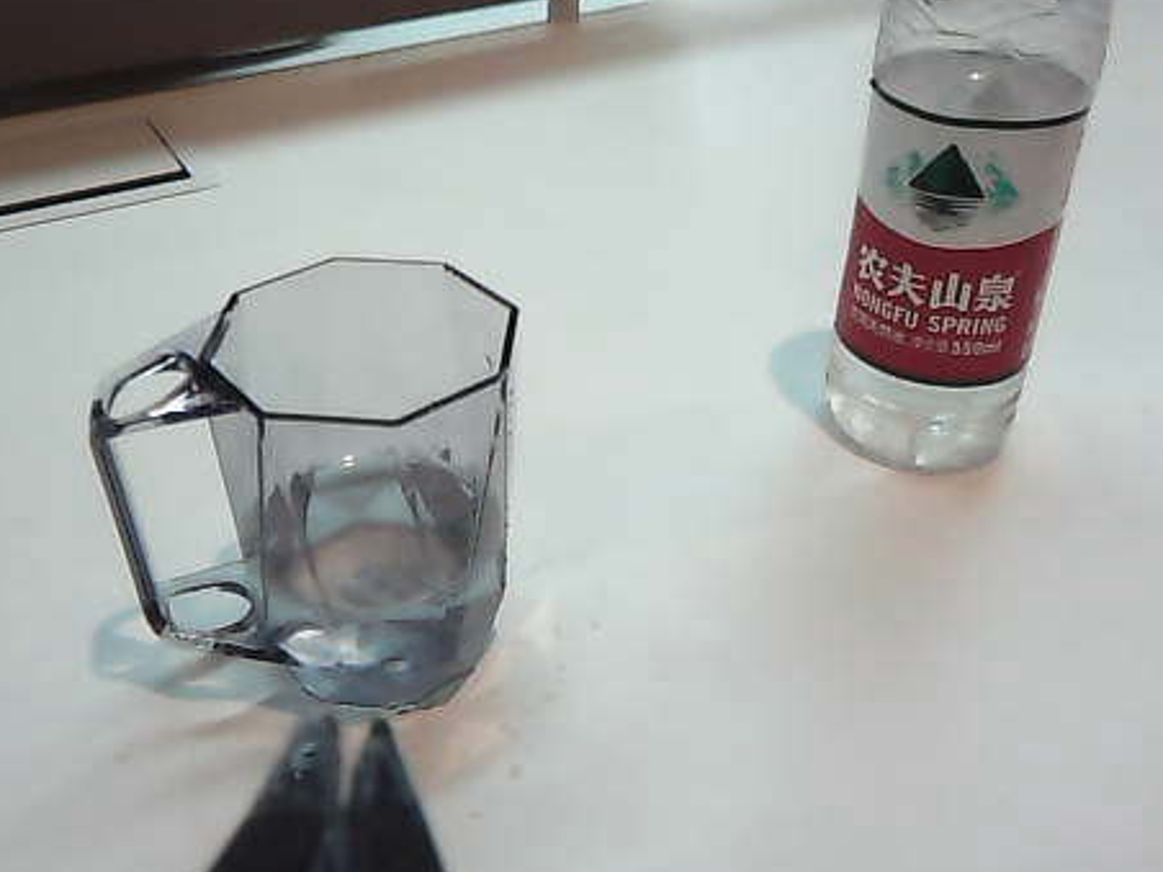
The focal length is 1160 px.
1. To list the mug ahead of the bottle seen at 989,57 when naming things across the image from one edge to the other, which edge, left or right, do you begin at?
left
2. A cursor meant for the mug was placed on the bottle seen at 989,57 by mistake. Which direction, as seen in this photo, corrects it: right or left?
left
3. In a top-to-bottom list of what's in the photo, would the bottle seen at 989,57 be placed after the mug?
no
